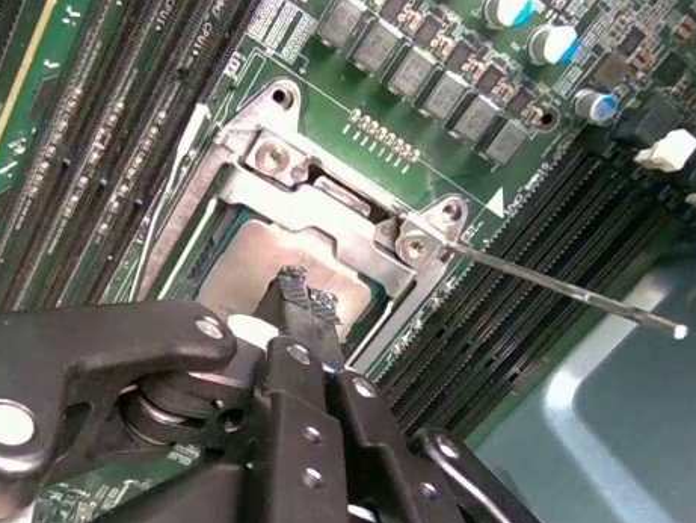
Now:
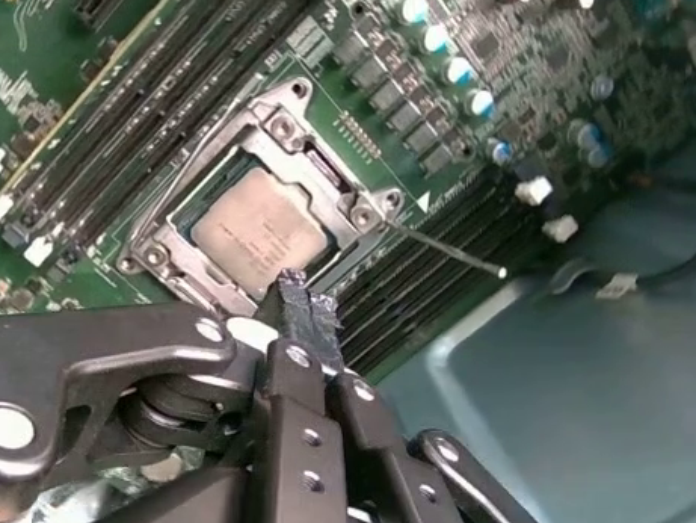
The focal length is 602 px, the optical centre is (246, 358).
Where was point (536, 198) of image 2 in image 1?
[674, 163]
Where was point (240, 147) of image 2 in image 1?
[220, 199]
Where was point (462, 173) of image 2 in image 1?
[546, 149]
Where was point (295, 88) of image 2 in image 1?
[276, 97]
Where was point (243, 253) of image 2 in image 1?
hidden
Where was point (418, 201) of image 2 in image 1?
[489, 205]
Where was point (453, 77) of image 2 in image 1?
[506, 18]
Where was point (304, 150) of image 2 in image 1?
[309, 179]
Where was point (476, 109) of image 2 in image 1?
[551, 55]
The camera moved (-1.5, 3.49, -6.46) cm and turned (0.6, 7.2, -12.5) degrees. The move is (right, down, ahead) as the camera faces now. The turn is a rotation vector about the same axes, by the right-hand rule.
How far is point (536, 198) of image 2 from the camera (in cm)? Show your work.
In image 1: (674, 163)
Lens distortion: too large to triangulate
Depth ≈ 21.9 cm
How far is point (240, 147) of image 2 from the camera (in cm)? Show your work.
In image 1: (220, 199)
Lens distortion: small
With the camera's turn undone = (220, 199) rotated by (-0.6, -7.2, 12.5) degrees = (179, 194)
Disparity in x = 179 − 240 = -61 px
Pixels from centre = 179 − 246 = -67 px
Depth = (focal length × move right − pixels from centre × move ahead) / disparity = (602 × (-1.5) − (-67) × (-6.46)) / (-61) = (-903 − 432.82) / (-61) = -1335.82 / (-61) = 21.9 cm
